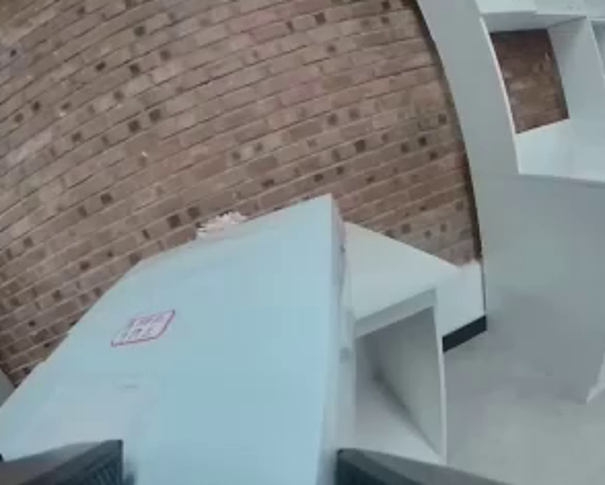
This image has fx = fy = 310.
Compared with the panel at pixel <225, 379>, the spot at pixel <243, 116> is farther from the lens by 91.1 cm.
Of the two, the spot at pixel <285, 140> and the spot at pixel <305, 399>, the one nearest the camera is the spot at pixel <305, 399>.
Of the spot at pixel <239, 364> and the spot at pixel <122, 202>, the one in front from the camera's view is the spot at pixel <239, 364>.
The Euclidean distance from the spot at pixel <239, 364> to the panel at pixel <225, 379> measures 0.8 cm.
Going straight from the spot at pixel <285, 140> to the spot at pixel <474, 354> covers 121.3 cm.
